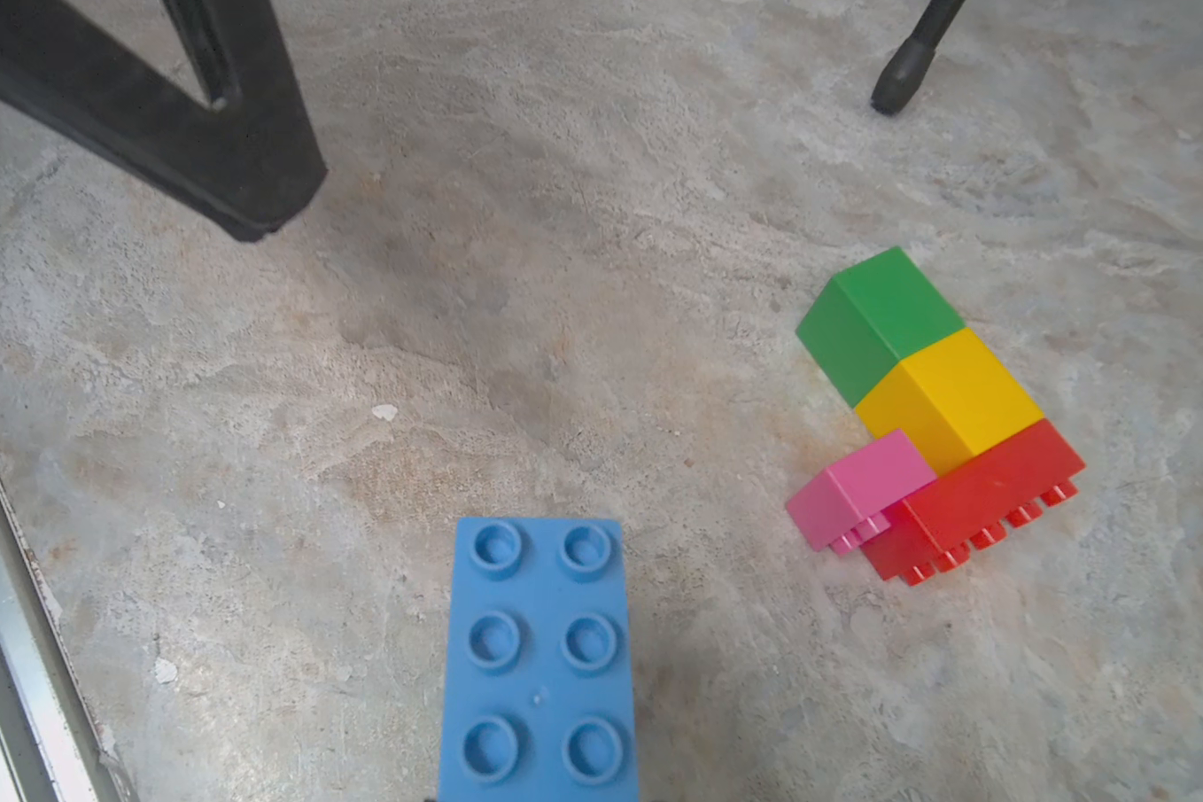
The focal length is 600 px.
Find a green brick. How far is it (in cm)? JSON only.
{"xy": [878, 317], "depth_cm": 21.6}
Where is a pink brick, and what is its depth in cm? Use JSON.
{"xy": [836, 510], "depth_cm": 19.8}
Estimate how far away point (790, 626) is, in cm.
20.7
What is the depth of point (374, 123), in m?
0.291
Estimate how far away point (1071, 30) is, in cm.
33.2
